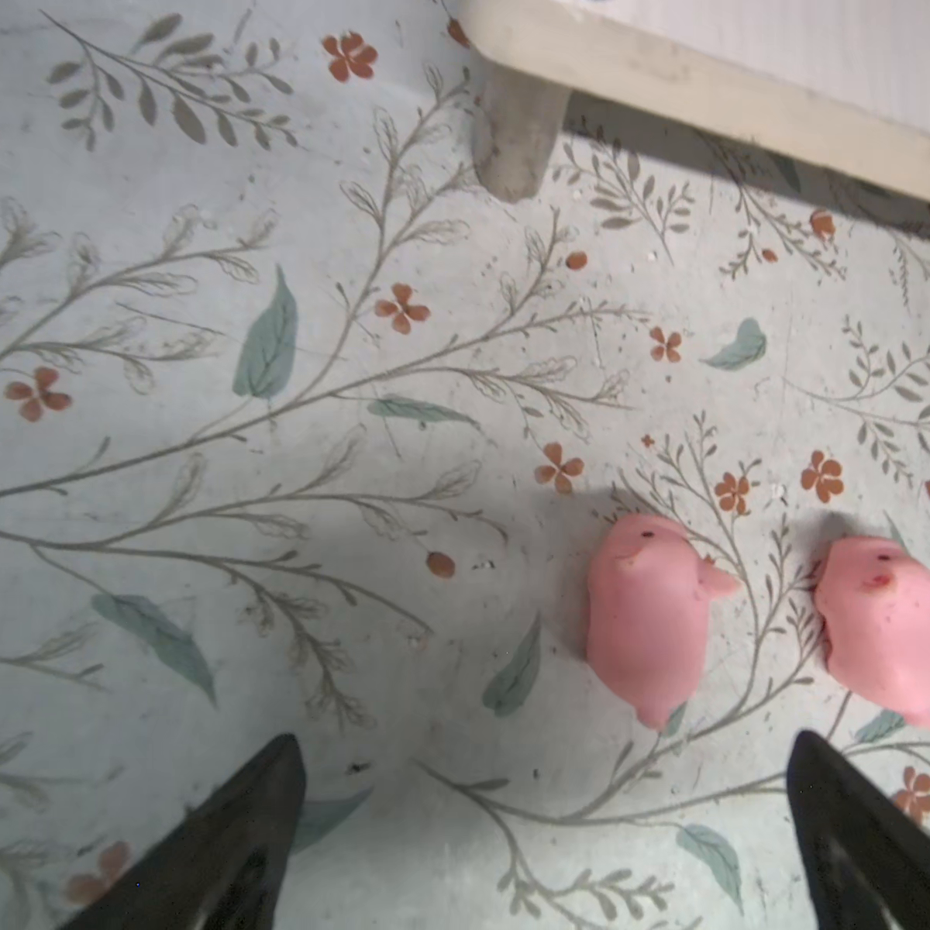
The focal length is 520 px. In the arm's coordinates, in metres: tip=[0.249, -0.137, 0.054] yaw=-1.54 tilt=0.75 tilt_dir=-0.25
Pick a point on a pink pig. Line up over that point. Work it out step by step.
Pink pig: at (655, 586)
Spot straight below the gripper: (497, 718)
Offset right in the image: about 0.033 m
Offset up in the image: about 0.030 m
Image right, in the arm's axes = (cos(yaw), sin(yaw)) = (cos(-1.54), sin(-1.54)) = (0.031, -1.000)
Image up, in the arm's axes = (-sin(yaw), cos(yaw)) = (1.000, 0.031)
Move = offset right * image right + offset up * image up = 0.033 * (0.031, -1.000) + 0.030 * (1.000, 0.031) = (0.031, -0.032) m
New position = tip + move = (0.249, -0.137) + (0.031, -0.032) = (0.280, -0.169) m
Length of the move = sqrt(0.031^2 + (-0.032)^2) = 0.045 m
Lined up before the move (within 0.02 m)? 0.045 >= 0.02, so no
